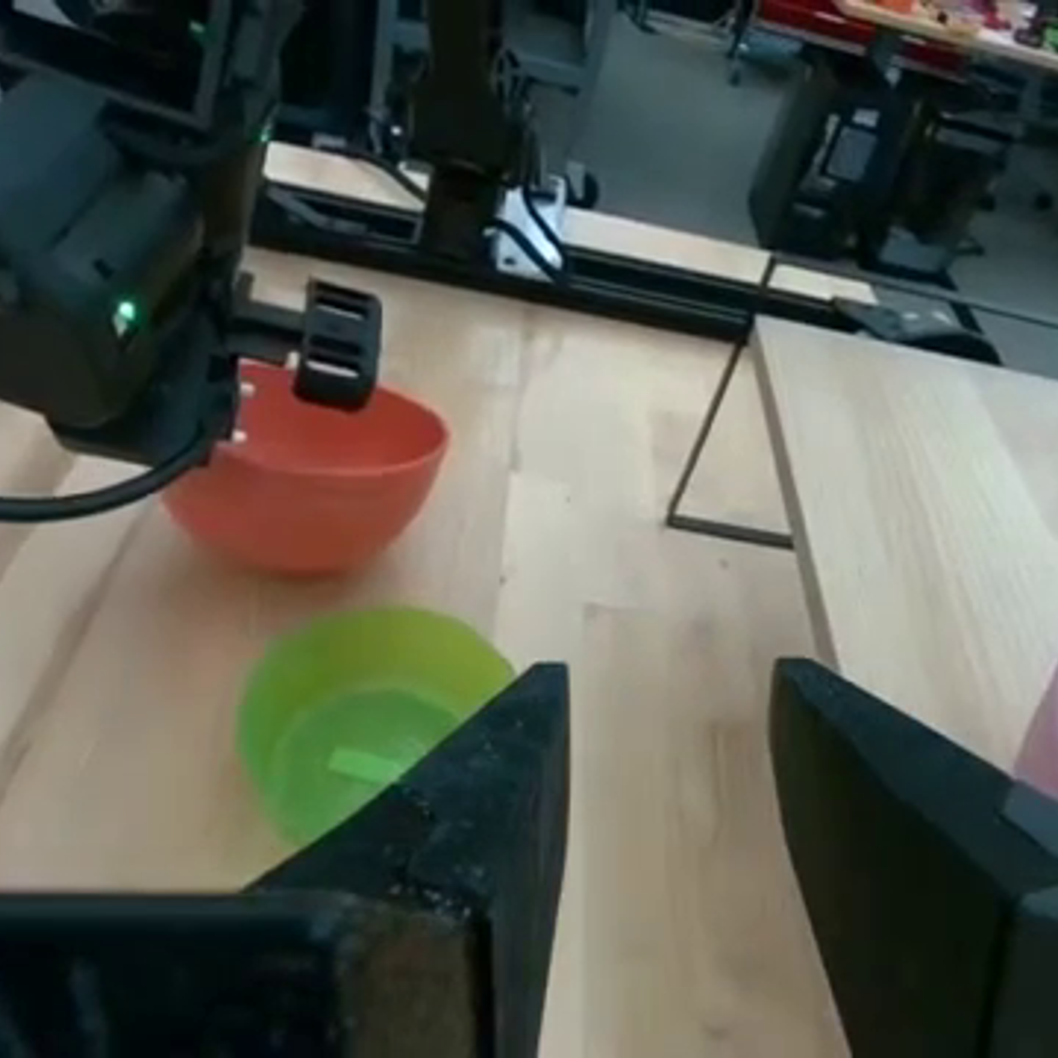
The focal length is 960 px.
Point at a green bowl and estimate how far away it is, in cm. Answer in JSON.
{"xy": [377, 677], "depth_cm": 43.9}
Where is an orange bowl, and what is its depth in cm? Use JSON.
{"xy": [298, 501], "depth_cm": 41.8}
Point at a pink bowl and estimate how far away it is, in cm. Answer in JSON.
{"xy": [1050, 745], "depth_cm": 22.4}
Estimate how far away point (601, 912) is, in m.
0.393
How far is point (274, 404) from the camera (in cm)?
50.4
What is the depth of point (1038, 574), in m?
0.379
